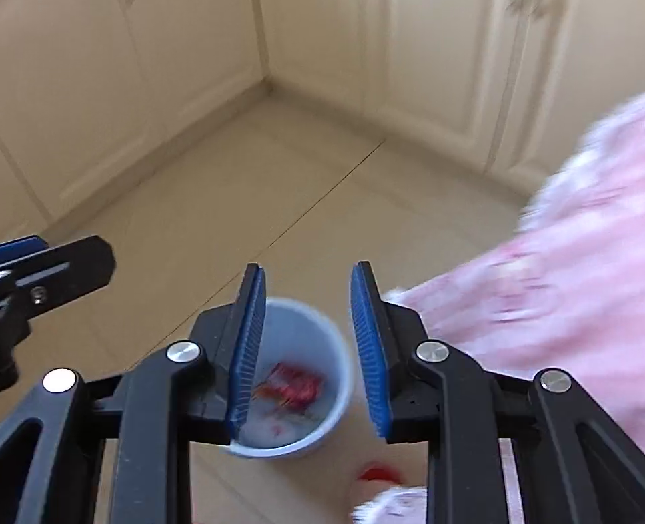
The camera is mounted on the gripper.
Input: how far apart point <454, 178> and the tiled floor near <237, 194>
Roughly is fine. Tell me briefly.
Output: Roughly 24 inches in a straight line.
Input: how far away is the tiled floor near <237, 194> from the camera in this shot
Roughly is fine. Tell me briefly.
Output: Depth: 44 inches.
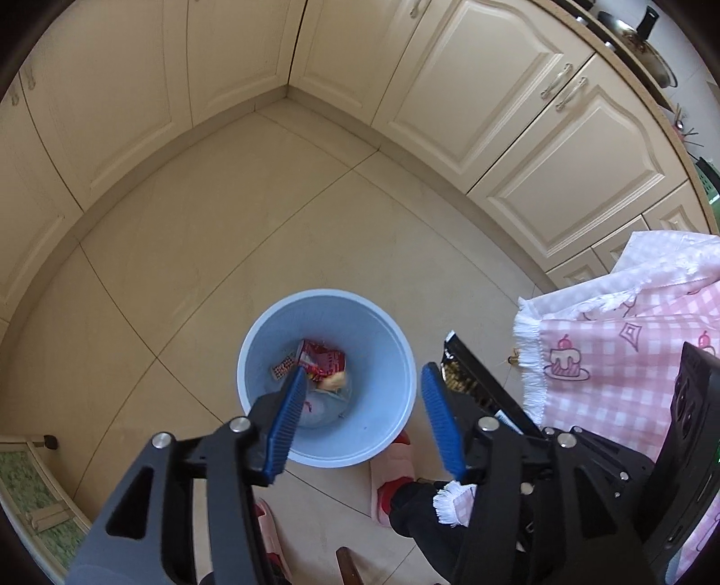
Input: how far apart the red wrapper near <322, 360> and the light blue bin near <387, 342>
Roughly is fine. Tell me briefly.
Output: Roughly 7 inches in a straight line.
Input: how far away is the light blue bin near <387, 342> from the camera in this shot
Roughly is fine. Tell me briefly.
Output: Depth: 16 inches.
